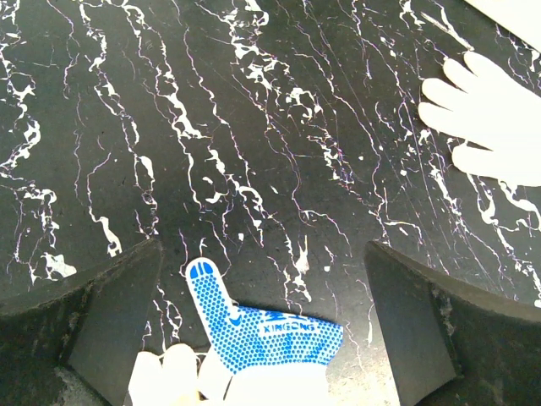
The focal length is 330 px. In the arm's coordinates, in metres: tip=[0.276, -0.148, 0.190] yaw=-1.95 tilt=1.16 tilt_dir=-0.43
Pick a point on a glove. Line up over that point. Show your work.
Glove: at (491, 112)
Spot straight below the gripper: (246, 277)
Offset right in the image ≈ 0.279 m
Offset up in the image ≈ 0.186 m
Image right, in the arm's axes = (cos(yaw), sin(yaw)) = (cos(-1.95), sin(-1.95)) = (-0.370, -0.929)
Image up, in the arm's axes = (-sin(yaw), cos(yaw)) = (0.929, -0.370)
Move = offset right × image right + offset up × image up = 0.279 × (-0.370, -0.929) + 0.186 × (0.929, -0.370) = (0.070, -0.328) m
Goal = tip + move = (0.276, -0.148) + (0.070, -0.328) = (0.346, -0.476) m
Distance to move = √(0.070² + (-0.328)²) = 0.335 m
Lined up before moving (within 0.02 m)? 0.335 ≥ 0.02, so no
